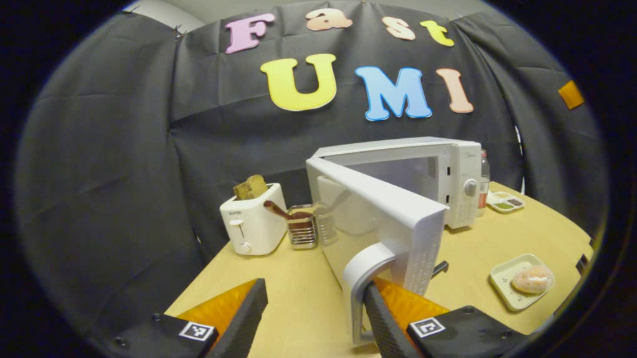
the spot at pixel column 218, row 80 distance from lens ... 30.0in
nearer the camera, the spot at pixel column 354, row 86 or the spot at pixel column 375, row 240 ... the spot at pixel column 375, row 240
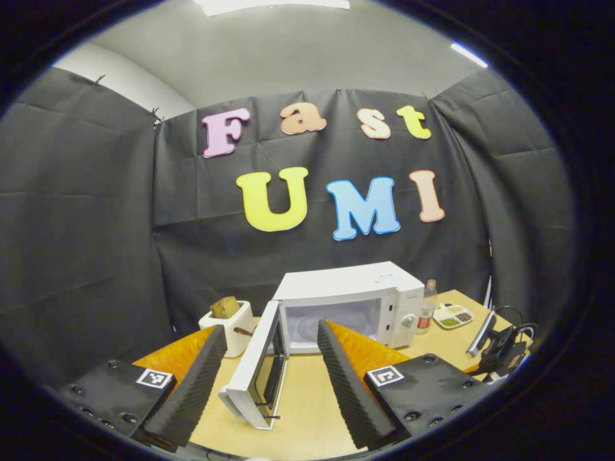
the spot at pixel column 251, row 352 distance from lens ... 11.5in
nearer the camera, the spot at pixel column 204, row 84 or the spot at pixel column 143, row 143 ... the spot at pixel column 143, row 143
